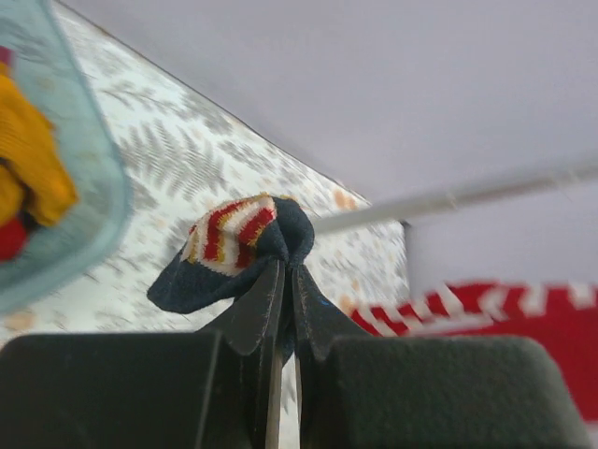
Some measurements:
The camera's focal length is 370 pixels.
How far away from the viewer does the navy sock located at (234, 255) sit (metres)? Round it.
0.14 metres
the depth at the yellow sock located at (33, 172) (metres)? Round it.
0.27 metres
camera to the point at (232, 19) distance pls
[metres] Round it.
0.42 metres
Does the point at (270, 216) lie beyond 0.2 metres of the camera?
no
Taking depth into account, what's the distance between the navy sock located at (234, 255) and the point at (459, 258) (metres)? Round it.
0.78 metres
